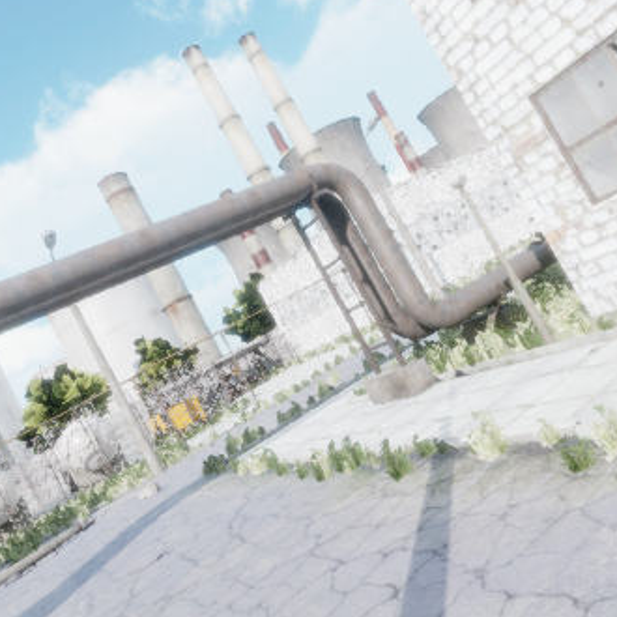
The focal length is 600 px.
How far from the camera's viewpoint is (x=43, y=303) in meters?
10.7

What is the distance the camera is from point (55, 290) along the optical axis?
993cm

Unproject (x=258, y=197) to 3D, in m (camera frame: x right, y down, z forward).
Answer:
(-1.02, -2.26, 11.99)

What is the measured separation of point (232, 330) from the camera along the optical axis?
6183 cm

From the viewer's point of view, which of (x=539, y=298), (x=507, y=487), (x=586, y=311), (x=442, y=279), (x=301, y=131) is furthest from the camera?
(x=301, y=131)

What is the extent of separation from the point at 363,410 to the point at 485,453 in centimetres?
722

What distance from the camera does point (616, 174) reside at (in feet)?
39.2

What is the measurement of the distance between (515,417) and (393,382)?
512cm

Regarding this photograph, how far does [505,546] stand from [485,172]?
143 ft

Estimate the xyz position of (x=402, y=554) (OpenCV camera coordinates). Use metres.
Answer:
(0.88, 2.30, 5.73)

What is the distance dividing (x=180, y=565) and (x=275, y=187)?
23.6 ft

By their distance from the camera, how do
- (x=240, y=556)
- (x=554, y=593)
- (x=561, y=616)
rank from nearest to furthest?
(x=561, y=616) → (x=554, y=593) → (x=240, y=556)

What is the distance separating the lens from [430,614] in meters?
4.53

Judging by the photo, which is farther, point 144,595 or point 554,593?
point 144,595

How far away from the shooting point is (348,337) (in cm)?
4325

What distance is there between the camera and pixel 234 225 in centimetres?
1278

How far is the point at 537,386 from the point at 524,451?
231 centimetres

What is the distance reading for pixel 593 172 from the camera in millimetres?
11651

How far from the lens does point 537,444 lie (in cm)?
660

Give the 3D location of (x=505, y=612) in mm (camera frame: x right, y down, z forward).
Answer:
(1305, 2016, 4093)

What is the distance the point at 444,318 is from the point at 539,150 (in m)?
4.24

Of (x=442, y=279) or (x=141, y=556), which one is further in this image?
(x=442, y=279)

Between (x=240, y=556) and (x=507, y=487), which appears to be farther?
(x=240, y=556)
